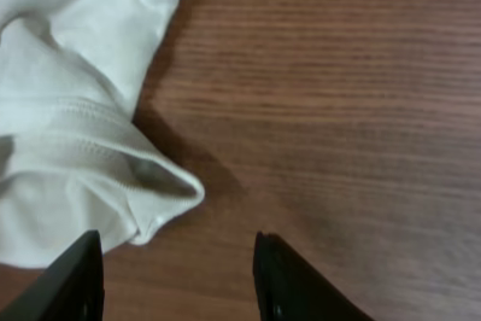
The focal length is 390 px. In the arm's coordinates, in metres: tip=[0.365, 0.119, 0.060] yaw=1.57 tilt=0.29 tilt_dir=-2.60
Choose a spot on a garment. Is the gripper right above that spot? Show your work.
Garment: pixel (0, 162)
Spot straight below the gripper: (213, 160)
Gap right in the image: about -0.093 m
Gap up in the image: about -0.004 m
Image right, in the arm's axes = (cos(yaw), sin(yaw)) = (cos(1.57), sin(1.57)) = (0.001, 1.000)
Image up, in the arm's axes = (-sin(yaw), cos(yaw)) = (-1.000, 0.001)
Move = gap right * image right + gap up * image up = -0.093 * (0.001, 1.000) + (-0.004) * (-1.000, 0.001) = (0.004, -0.093) m
New position = tip + move = (0.365, 0.119) + (0.004, -0.093) = (0.369, 0.026) m
Distance to move = sqrt(0.004^2 + (-0.093)^2) = 0.093 m
Lined up (within 0.02 m)? 0.093 >= 0.02, so no
